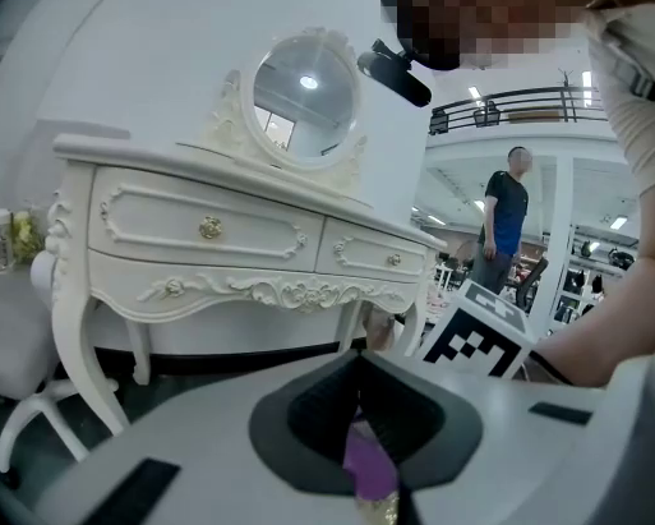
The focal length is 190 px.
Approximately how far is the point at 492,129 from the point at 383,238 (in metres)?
3.196

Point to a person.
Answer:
(502,215)

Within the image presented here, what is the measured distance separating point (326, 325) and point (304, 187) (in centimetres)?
68.8

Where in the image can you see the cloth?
[372, 465]

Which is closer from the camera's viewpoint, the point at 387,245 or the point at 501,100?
the point at 387,245

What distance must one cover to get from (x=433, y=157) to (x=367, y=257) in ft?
11.566

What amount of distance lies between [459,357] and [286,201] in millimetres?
315

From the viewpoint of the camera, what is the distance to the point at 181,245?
0.246 metres

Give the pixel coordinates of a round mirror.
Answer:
[307, 100]

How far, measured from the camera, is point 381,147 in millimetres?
846

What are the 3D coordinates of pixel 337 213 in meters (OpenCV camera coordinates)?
(0.019, -0.097, 0.374)

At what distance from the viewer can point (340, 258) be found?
0.413 metres

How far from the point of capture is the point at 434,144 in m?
2.735

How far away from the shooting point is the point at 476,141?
2078 mm

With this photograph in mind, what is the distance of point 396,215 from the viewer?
102.6 cm

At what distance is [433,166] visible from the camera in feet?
10.129

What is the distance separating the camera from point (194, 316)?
2.169 ft

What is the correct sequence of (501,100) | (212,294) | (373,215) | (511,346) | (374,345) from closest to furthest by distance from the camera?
(511,346)
(212,294)
(373,215)
(374,345)
(501,100)

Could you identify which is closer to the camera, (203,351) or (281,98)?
(281,98)

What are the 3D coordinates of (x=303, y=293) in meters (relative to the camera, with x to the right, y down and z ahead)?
(-0.049, 0.061, 0.385)
